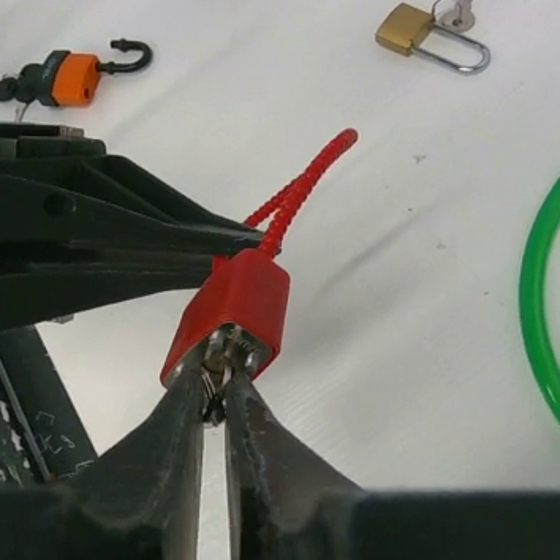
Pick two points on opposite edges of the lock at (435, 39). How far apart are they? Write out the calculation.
Real size ≈ 7.2 cm
Edges: (384, 22), (490, 58)
Apparent size = √((490 - 384)² + (58 - 22)²) = 112 px
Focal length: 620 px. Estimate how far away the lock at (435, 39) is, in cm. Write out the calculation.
Depth = focal length · real size / apparent size = 620 · 7.2 / 112 = 39.9 cm
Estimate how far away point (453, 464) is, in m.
0.31
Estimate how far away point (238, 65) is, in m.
0.45
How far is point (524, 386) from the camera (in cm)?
31.0
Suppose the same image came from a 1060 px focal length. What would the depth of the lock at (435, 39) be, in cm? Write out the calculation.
Depth = focal length · real size / apparent size = 1060 · 7.2 / 112 = 68.1 cm
